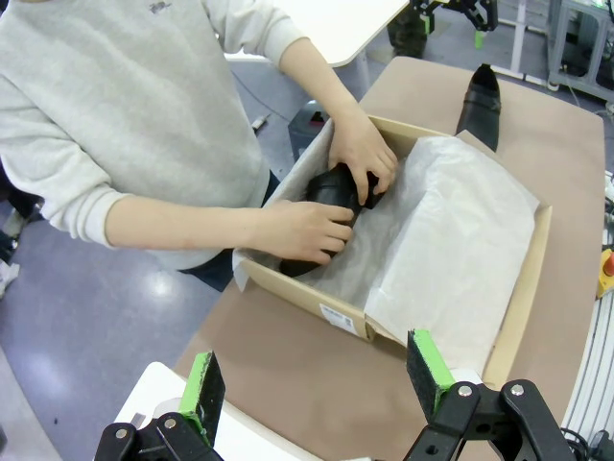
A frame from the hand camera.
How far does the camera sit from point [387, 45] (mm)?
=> Roughly 2350mm from the viewpoint.
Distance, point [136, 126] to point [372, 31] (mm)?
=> They're about 832mm apart.
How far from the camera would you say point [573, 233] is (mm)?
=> Looks like 500mm.
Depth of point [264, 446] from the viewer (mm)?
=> Approximately 446mm.
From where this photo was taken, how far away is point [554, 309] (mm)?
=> Looks like 448mm.
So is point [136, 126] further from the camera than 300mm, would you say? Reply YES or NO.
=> YES
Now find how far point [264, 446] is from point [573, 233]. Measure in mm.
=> About 628mm.
